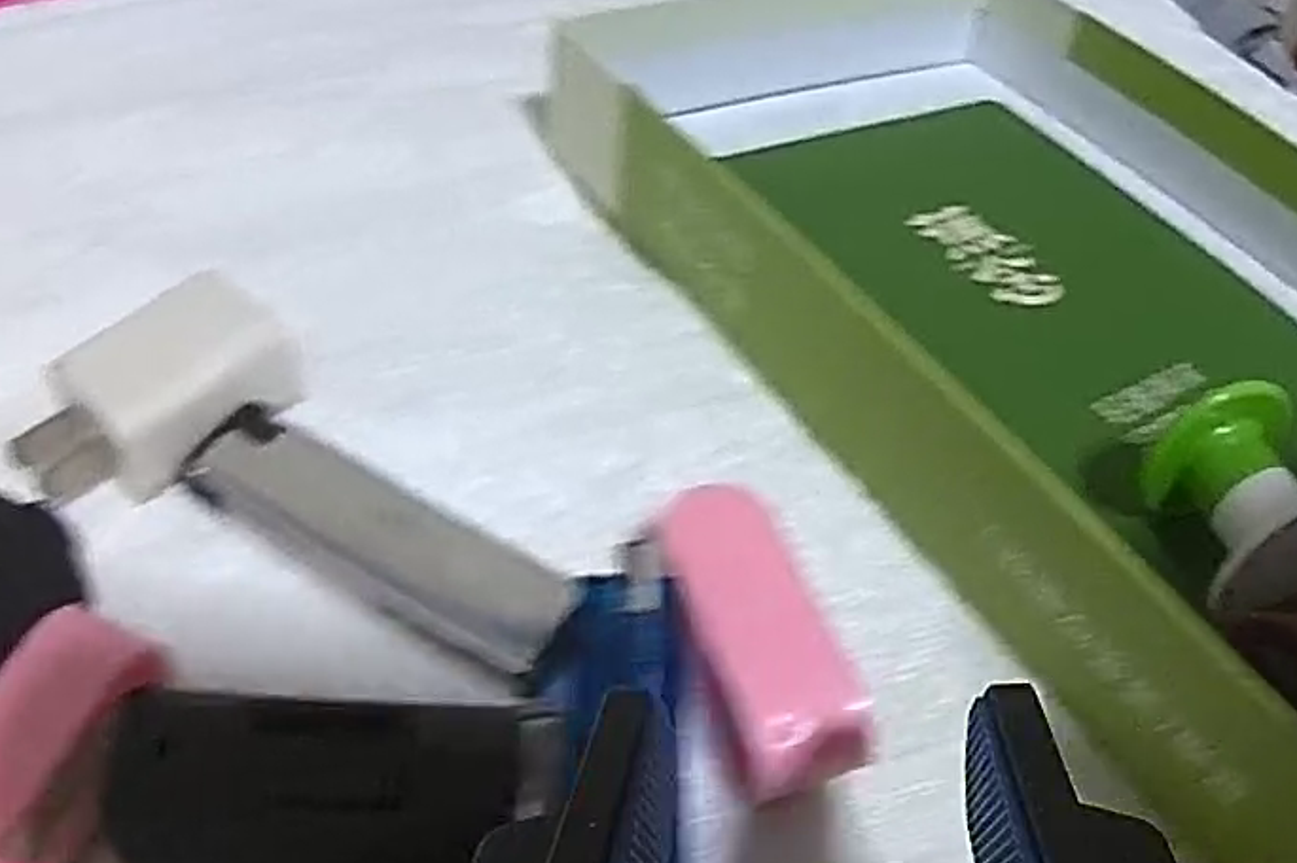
What's the grasp width for the pink clip seen at x=767, y=642? Don't use digits.
Answer:
Two centimetres
I want to know how far the pink clip seen at x=767, y=642 is from the camera. Don't use digits.
Answer:
Sixteen centimetres
